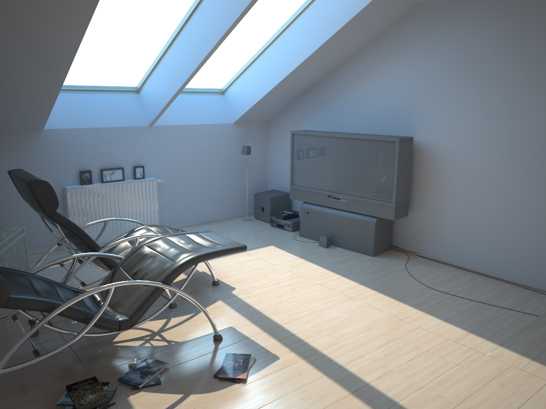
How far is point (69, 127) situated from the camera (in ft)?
19.0

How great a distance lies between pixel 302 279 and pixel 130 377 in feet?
7.37

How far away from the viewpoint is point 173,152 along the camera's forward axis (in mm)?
6726

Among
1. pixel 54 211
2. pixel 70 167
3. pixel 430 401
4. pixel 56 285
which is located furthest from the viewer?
pixel 70 167

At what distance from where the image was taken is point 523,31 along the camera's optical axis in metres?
4.52

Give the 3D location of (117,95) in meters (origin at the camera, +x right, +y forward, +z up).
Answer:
(-2.08, 6.33, 1.46)

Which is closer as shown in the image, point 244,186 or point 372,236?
point 372,236

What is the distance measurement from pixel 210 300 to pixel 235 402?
1.58m

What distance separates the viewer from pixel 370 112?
6066mm

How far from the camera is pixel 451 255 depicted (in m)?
5.43

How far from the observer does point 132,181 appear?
628 cm

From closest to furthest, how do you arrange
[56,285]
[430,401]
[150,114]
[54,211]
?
[430,401] → [56,285] → [54,211] → [150,114]

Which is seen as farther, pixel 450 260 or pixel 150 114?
pixel 150 114

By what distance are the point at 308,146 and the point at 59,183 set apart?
3.18 meters

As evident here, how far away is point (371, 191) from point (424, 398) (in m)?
3.01

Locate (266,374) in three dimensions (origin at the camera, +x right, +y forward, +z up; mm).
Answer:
(-42, 3267, -1177)

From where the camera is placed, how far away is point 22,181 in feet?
12.3

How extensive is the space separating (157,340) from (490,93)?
3993 mm

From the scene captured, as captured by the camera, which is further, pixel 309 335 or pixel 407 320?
pixel 407 320

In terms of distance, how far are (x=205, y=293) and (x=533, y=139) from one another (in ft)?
11.6

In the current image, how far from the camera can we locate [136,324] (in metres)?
3.33

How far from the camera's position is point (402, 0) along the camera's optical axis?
204 inches

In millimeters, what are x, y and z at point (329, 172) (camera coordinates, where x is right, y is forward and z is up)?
(727, 6107, 410)
